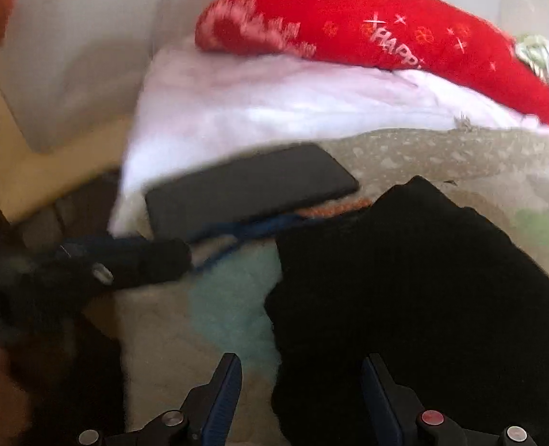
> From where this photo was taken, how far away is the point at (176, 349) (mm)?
It's 134 millimeters away.
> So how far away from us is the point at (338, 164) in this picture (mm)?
247 millimeters or so.
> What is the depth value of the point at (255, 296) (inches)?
6.1 inches, roughly.
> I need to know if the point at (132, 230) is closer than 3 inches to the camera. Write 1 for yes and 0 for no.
0
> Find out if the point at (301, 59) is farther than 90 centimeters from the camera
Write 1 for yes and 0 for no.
0
